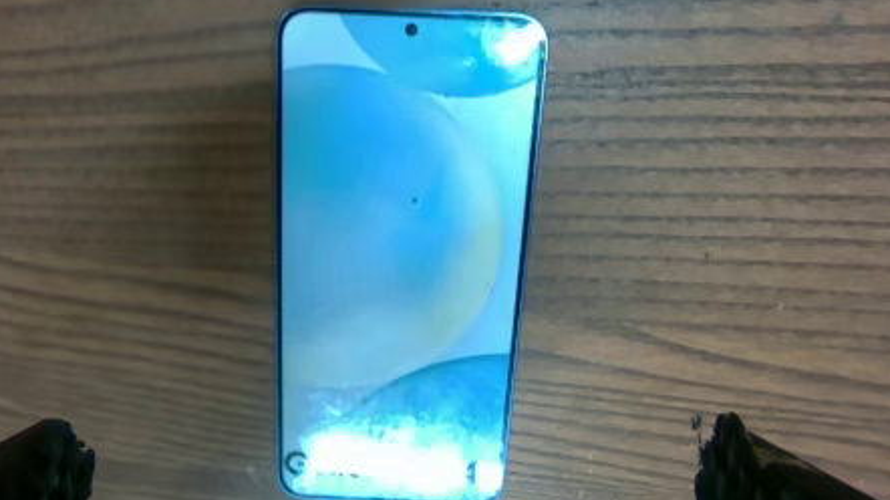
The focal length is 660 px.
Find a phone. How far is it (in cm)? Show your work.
Location: (409, 85)
Edge pixels: (278, 252), (521, 260)
Span in the image = √((521 − 278)² + (260 − 252)²) = 243 px
Physical span ≈ 7.3 cm
Distance from the camera = focal length × physical span ÷ span in the image = 660 × 7.3 ÷ 243 = 19.8 cm
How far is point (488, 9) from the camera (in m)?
0.185
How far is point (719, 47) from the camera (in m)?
0.188
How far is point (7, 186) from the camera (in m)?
0.200
